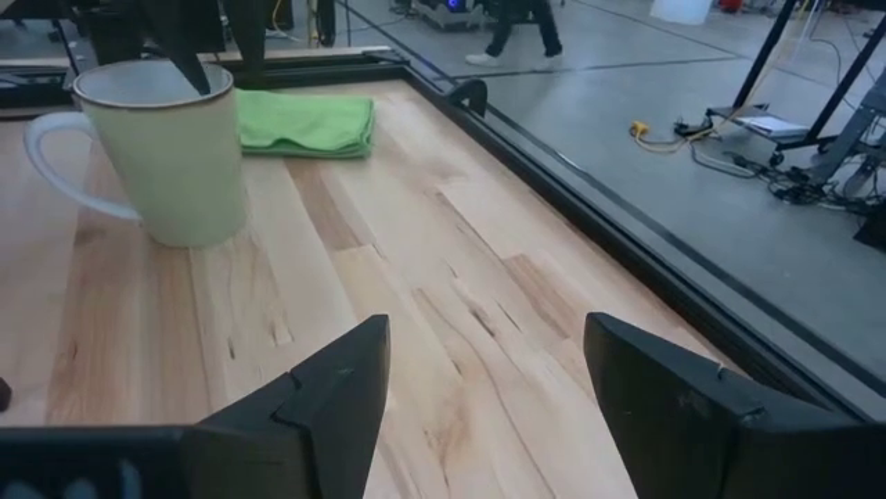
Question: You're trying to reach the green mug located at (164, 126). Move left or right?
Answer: From the hand's current position, the green mug located at (164, 126) is to the left.

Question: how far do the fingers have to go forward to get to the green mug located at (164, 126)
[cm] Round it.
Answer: The green mug located at (164, 126) lies ahead of the gripper tips, along the gripper axis, by 20 cm.

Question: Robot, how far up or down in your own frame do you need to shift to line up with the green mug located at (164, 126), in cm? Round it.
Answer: Viewed through the wrist-mounted camera, the green mug located at (164, 126) is displaced vertically from the gripper's boresight by 3 cm up.

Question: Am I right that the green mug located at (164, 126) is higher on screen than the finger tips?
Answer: Yes.

